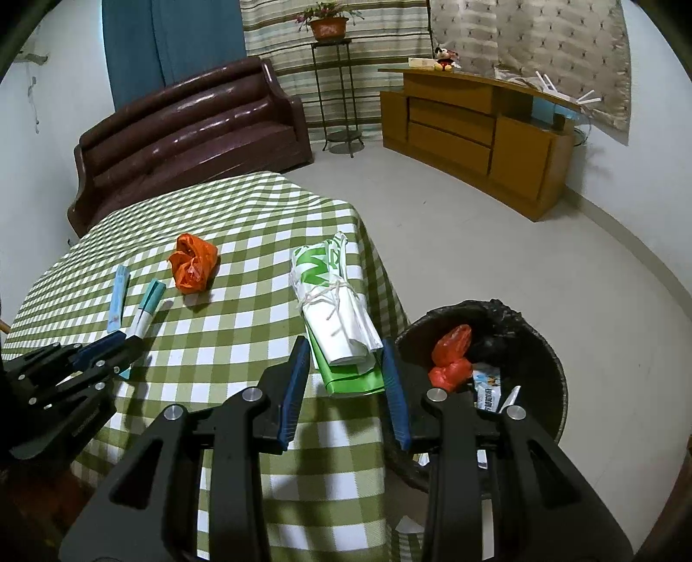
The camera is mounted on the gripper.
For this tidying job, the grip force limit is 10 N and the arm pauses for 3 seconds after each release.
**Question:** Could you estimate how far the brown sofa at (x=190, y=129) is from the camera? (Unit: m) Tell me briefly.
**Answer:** Approximately 1.483m.

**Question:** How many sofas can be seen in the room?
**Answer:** There is one sofa in the room.

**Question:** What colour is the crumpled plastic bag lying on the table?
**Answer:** The crumpled bag on the table is orange.

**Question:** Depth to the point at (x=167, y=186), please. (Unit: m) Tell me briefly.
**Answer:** Looks like 1.275m.

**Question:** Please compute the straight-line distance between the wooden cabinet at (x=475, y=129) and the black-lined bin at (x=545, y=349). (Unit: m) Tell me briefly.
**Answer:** 1.277m or so.

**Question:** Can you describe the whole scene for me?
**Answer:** A table with a checked cloth stands in a living room, with a few items on it and a lined bin on the floor beside it. Dark gripper parts are in the foreground, one pair around a tied bundle. A sofa, a potted plant on a stand and a wooden cabinet are in the background.

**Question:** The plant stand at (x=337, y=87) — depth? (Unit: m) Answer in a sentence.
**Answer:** The depth is 1.584m.

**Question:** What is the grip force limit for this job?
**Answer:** 10 N

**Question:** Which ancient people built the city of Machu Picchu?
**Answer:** Machu Picchu was built by the Inca.

